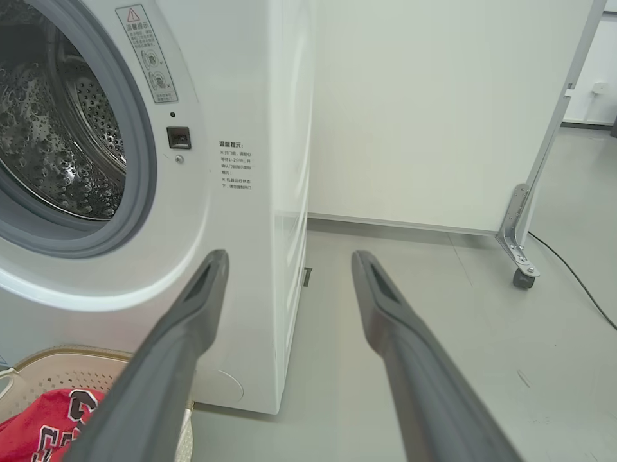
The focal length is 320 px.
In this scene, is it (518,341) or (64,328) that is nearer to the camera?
(64,328)

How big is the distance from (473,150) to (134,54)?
32.96 inches

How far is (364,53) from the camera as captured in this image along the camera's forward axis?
79.0cm

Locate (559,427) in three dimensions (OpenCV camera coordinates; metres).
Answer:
(0.428, 0.334, 0.530)

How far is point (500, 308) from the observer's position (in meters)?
0.794

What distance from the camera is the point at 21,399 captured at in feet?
1.285

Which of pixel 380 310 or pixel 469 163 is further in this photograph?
pixel 469 163

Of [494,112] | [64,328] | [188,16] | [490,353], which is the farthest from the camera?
[494,112]

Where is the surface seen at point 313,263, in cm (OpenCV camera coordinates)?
(1.2, 9.6, 93.5)

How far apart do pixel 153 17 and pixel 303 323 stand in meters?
0.617

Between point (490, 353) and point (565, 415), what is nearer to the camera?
point (565, 415)

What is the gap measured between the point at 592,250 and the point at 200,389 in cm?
123.6

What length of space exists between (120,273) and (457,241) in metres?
1.003

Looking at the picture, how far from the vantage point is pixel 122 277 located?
38.6 cm

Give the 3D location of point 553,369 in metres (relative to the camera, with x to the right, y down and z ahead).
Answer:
(0.489, 0.277, 0.638)

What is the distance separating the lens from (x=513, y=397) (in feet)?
1.899

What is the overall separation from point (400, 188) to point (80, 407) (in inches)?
34.84

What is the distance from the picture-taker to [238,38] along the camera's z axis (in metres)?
0.248

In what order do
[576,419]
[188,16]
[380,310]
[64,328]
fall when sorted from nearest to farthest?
[380,310] < [188,16] < [64,328] < [576,419]

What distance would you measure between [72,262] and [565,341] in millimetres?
952

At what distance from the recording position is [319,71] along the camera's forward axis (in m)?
0.818

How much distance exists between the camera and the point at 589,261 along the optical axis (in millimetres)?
996

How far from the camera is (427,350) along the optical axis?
0.249ft
